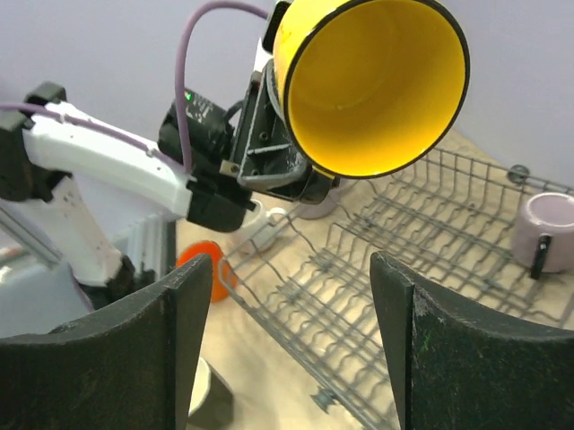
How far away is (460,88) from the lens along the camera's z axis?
0.537 ft

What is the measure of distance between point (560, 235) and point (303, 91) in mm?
433

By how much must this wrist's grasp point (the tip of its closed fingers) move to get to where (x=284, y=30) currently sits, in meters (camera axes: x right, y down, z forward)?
(-0.003, -0.106, 0.017)

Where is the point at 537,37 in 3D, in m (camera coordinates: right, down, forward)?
(0.364, -0.272, 0.518)

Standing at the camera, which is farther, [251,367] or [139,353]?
[251,367]

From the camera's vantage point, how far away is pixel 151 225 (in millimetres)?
890

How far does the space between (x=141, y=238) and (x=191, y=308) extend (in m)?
0.82

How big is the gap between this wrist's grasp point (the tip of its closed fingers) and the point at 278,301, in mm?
489

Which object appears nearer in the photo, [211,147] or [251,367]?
[211,147]

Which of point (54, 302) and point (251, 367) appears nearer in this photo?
point (251, 367)

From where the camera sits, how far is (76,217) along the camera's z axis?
0.49 meters

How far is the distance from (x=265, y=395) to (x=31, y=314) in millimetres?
613

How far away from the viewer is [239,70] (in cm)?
72.9

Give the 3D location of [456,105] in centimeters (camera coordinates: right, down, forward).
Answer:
(7.9, -5.5, 16.8)

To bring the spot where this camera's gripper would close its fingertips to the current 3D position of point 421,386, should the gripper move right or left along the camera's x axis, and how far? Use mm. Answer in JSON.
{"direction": "right", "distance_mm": 34}

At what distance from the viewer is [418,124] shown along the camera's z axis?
0.19 metres

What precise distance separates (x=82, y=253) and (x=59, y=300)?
370mm

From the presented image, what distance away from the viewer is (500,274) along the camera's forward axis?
0.54m

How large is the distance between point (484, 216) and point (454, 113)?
524 mm

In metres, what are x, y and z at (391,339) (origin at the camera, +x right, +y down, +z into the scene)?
(0.033, 0.039, 0.116)

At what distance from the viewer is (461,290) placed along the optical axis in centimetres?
54.0

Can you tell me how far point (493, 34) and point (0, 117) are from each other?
0.72 meters

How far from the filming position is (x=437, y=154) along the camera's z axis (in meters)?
0.77

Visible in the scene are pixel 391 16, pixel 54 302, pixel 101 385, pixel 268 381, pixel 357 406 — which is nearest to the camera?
pixel 101 385

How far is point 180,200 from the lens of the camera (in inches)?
15.43

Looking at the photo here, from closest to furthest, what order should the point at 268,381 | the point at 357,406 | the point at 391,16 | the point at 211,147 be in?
1. the point at 391,16
2. the point at 211,147
3. the point at 357,406
4. the point at 268,381

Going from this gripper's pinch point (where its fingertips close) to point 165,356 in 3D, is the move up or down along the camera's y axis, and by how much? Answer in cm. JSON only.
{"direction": "down", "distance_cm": 2.1}
